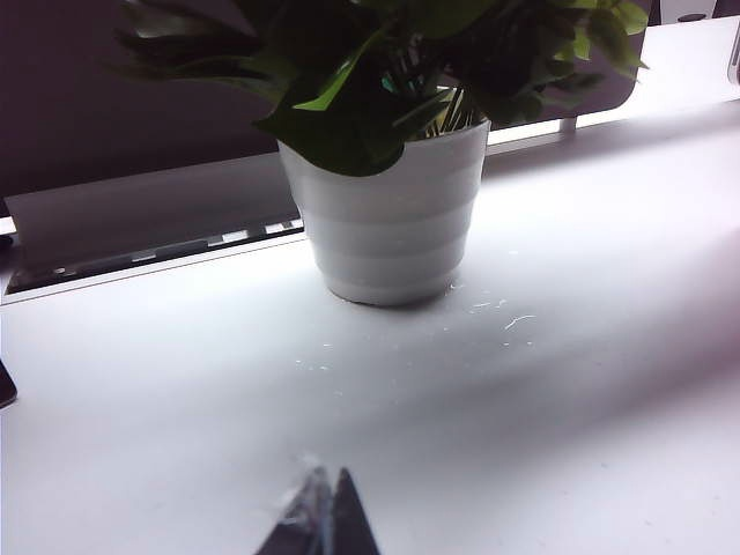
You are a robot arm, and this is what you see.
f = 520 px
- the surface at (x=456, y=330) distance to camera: 14.3 in
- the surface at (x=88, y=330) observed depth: 15.3 in
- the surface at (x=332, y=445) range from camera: 11.1 in
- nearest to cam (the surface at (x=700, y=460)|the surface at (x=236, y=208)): The surface at (x=700, y=460)
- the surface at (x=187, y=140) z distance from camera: 20.3 in
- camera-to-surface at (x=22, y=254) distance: 19.5 in
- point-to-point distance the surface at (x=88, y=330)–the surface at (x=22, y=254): 6.8 in
